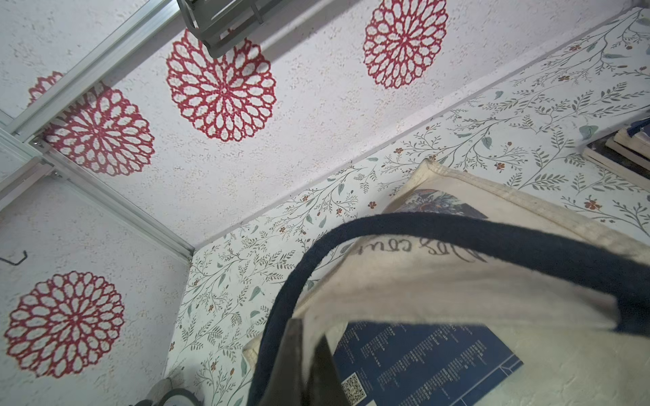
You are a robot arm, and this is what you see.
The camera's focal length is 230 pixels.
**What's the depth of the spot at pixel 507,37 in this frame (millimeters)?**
472 millimeters

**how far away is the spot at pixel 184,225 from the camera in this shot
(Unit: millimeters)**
641 millimeters

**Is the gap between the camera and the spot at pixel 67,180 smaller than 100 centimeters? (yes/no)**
Yes

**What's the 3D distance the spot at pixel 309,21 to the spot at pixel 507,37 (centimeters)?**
41.9 centimeters

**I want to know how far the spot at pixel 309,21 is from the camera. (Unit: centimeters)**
40.4 centimeters

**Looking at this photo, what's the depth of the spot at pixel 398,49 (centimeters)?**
46.0 centimeters

